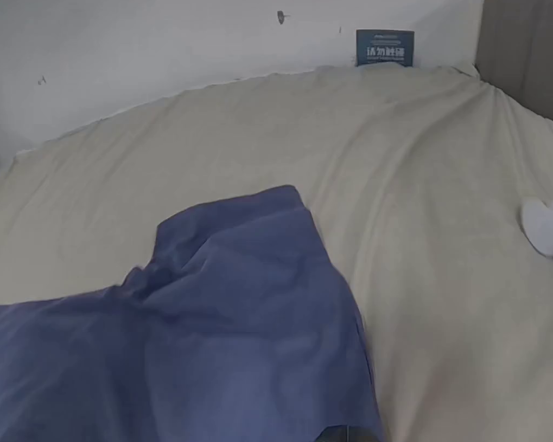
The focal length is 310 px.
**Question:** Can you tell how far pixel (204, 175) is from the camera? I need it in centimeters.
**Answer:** 43.8

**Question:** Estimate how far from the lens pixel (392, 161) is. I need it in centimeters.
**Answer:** 36.3

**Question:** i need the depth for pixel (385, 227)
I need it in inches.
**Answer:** 11.3

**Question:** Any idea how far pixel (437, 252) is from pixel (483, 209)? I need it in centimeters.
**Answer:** 9.0

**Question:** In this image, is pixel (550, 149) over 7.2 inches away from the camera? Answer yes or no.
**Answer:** Yes.

